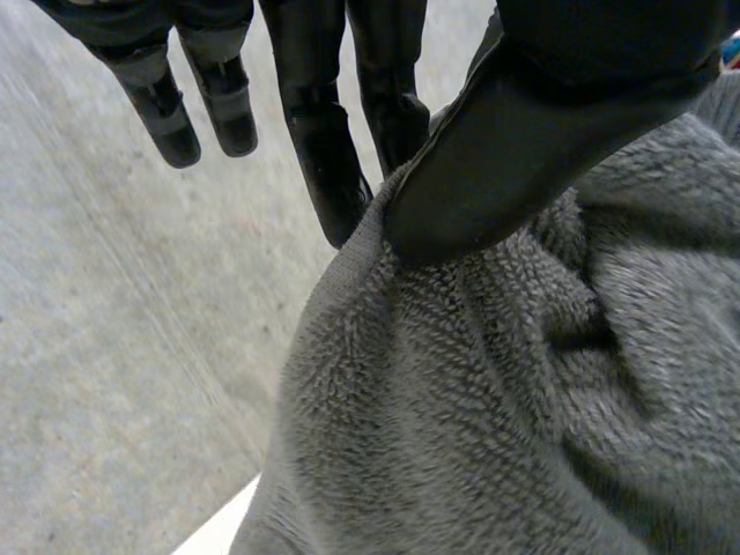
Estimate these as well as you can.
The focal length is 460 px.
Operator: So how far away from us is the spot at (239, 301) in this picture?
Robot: 608 mm
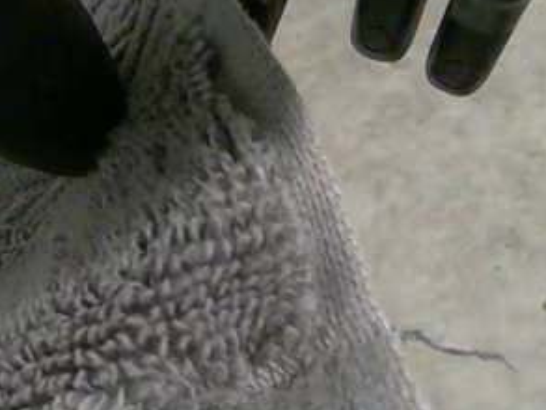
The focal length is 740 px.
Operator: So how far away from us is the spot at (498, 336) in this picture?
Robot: 519 mm
